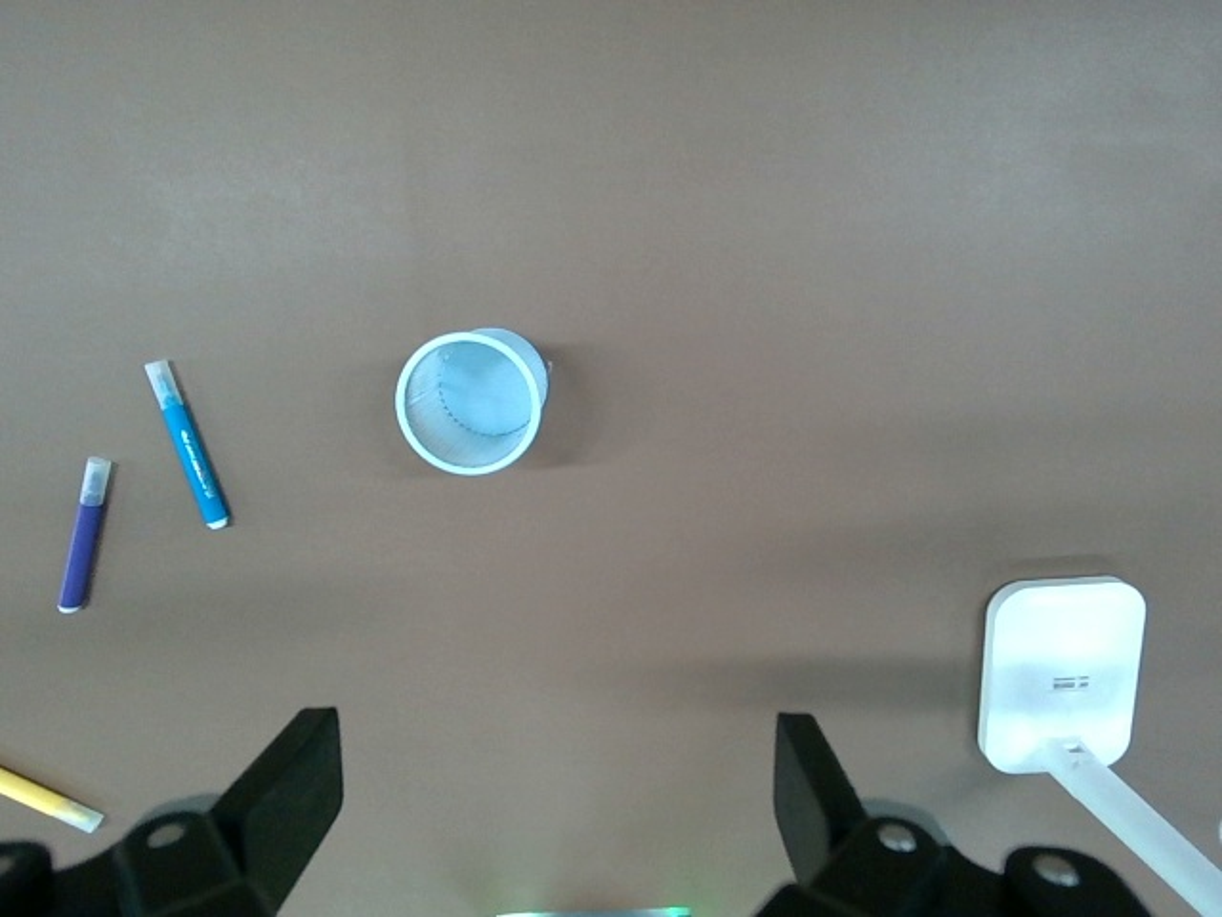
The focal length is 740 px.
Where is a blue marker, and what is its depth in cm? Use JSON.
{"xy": [188, 447], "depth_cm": 55.6}
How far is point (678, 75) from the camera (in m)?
0.503
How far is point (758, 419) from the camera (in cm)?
55.9
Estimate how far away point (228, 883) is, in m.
0.094
